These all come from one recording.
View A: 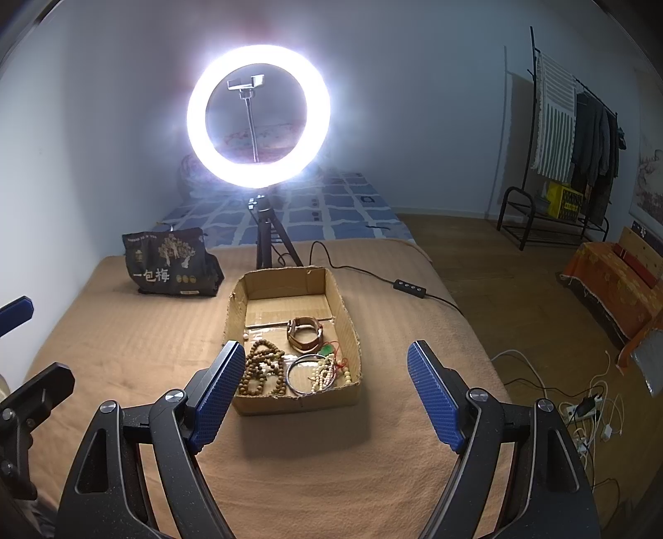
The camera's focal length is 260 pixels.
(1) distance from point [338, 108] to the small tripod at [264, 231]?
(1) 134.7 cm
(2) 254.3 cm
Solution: 1
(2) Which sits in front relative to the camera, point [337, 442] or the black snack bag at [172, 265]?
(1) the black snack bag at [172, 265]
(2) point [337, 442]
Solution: 2
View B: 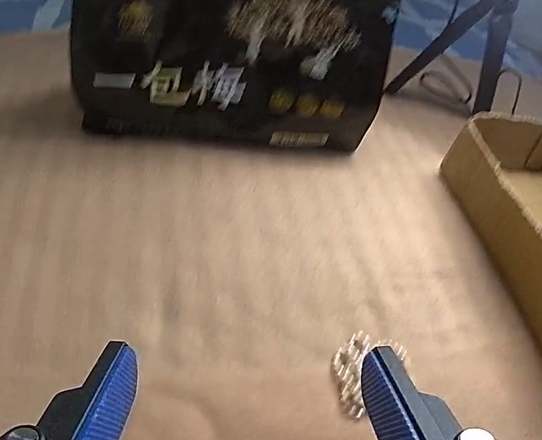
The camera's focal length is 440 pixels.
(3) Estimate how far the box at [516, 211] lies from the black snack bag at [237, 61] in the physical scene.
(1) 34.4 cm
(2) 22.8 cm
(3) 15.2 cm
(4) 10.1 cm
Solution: 2
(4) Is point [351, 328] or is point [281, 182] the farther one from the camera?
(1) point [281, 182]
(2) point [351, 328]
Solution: 1
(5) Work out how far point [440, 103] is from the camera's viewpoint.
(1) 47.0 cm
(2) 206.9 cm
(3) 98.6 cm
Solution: 1
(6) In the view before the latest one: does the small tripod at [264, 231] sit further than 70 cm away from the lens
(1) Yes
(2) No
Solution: 2
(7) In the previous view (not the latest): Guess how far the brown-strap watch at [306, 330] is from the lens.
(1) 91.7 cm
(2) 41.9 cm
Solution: 2
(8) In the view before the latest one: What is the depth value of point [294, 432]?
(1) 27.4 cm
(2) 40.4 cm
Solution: 1
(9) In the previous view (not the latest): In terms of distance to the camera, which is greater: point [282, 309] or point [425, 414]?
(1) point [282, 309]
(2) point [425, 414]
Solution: 1
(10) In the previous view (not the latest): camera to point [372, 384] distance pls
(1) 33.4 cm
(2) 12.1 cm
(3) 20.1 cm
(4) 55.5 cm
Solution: 1
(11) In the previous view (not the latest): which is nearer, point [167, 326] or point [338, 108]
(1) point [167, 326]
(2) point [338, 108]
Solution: 1
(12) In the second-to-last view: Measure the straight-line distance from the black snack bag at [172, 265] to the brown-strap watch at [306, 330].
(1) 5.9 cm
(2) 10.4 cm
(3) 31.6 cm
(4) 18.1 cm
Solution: 3
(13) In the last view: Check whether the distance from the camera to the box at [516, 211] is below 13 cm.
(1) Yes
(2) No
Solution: 2
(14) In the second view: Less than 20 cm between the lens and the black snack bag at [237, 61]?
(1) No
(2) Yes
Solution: 1
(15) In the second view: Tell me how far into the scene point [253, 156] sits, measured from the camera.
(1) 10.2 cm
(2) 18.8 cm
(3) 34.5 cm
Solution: 3
